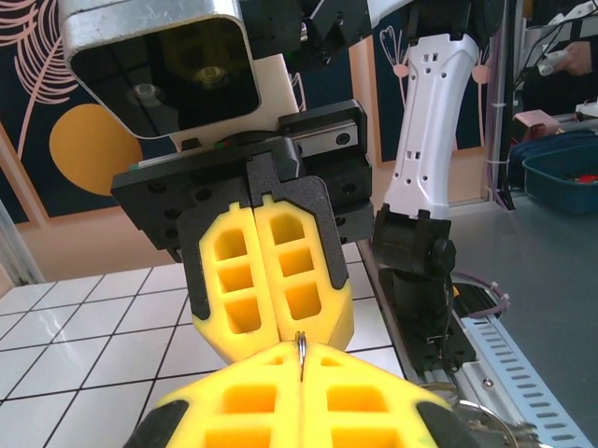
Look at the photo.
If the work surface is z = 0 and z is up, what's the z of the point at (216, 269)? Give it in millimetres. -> ~282 millimeters
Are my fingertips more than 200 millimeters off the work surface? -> Yep
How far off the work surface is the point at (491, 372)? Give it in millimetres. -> ~0 millimeters
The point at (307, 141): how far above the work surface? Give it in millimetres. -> ~307 millimeters
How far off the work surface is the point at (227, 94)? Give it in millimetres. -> ~331 millimeters
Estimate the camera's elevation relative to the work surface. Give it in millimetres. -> ~340 millimeters
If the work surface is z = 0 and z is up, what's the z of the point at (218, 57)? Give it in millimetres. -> ~342 millimeters
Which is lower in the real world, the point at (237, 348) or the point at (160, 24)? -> The point at (237, 348)
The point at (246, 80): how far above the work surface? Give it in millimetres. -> ~334 millimeters
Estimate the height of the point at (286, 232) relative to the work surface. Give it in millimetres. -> ~285 millimeters
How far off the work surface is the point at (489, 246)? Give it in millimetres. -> ~0 millimeters
